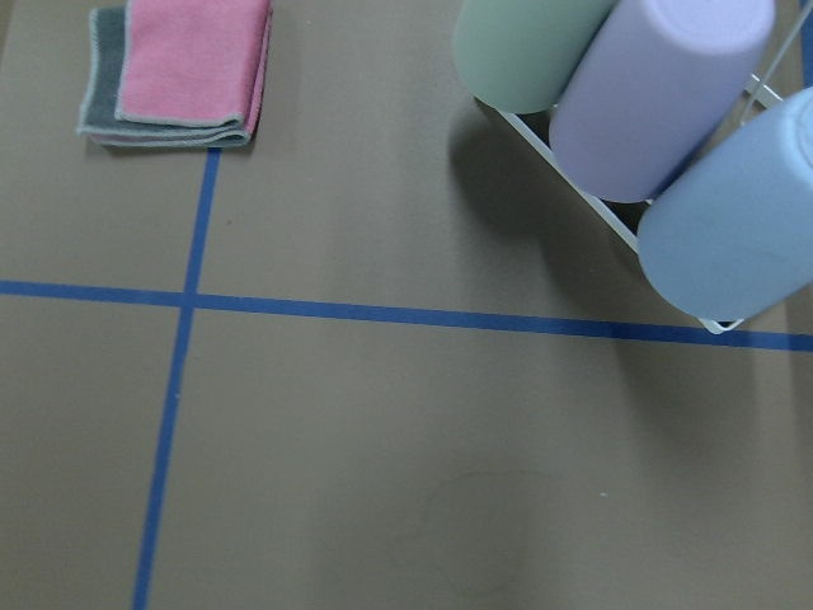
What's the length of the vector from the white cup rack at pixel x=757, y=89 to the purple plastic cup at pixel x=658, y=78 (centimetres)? About 13.7 centimetres.
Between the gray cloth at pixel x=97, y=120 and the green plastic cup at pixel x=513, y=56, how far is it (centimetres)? About 31.0 centimetres.
